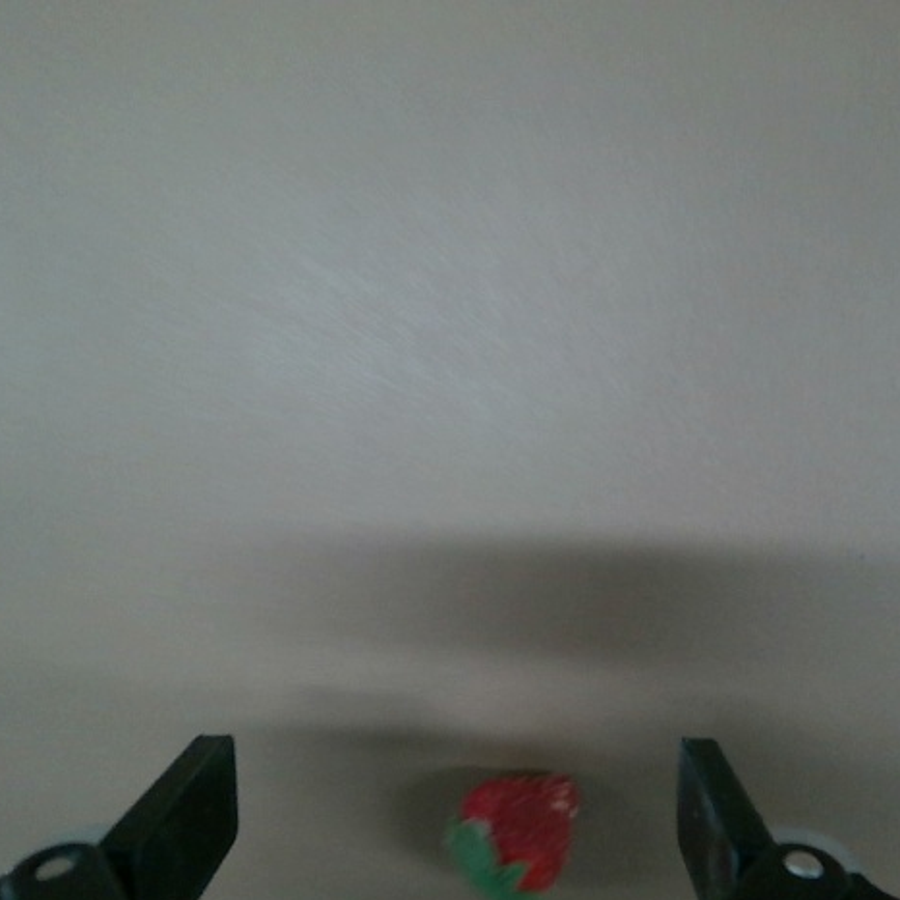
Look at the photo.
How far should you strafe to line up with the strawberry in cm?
1.1 cm right

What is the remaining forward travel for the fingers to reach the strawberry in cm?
2.7 cm

